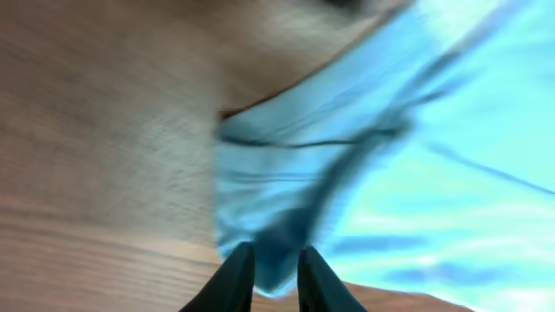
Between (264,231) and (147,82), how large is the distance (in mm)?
85

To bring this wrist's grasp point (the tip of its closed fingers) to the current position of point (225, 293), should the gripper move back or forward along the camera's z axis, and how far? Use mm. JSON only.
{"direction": "back", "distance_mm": 32}

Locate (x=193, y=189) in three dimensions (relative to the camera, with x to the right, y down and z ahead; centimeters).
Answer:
(-3.7, 1.4, 12.2)

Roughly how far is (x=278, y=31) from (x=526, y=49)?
0.087 m

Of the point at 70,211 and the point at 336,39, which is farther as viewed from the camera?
the point at 70,211

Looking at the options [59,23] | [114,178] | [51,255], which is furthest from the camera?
[51,255]

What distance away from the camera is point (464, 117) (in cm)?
11.0

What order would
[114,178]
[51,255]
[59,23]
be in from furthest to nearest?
[51,255]
[114,178]
[59,23]

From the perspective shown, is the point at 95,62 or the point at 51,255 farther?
the point at 51,255

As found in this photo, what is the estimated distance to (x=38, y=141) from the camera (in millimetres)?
104

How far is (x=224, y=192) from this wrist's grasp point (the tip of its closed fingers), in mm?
41

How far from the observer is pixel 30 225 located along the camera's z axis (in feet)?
0.419

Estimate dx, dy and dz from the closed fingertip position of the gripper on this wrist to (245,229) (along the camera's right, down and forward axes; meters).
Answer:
(-0.015, 0.002, 0.042)

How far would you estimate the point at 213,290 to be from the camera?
0.062 metres

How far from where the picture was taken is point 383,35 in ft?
0.299

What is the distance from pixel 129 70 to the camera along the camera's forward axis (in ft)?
0.302

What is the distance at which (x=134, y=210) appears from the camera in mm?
127

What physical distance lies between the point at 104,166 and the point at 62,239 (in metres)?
0.054

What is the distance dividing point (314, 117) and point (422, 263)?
0.125m

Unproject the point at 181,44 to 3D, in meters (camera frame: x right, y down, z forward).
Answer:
(-0.031, -0.036, 0.089)

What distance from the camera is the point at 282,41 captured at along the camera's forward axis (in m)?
0.091

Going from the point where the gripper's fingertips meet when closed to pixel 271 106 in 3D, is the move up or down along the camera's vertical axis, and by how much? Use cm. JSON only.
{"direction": "up", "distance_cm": 5.2}

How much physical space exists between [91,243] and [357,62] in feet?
0.478

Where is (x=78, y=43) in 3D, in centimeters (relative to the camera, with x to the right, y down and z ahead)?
(-6.2, -3.5, 8.6)

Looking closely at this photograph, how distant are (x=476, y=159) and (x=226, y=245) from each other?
0.407 feet

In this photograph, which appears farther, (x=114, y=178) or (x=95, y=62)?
(x=114, y=178)

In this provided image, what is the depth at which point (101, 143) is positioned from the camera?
0.107 metres
